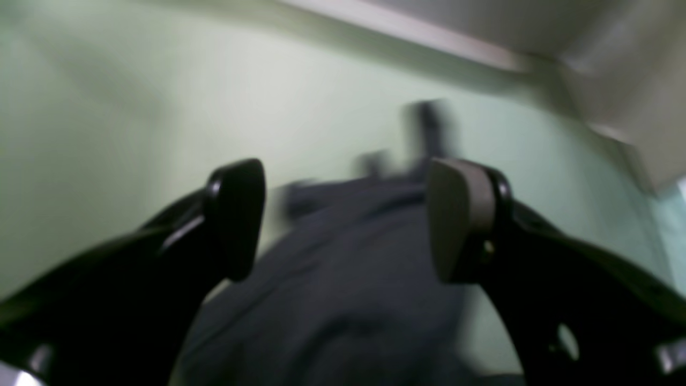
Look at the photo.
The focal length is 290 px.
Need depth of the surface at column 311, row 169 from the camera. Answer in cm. 27.8cm.
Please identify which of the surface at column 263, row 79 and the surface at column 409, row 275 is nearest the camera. The surface at column 409, row 275.
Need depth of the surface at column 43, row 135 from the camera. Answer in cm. 21.9cm.
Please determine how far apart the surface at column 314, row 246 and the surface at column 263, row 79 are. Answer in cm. 18.9cm.
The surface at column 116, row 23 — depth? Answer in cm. 28.4cm.
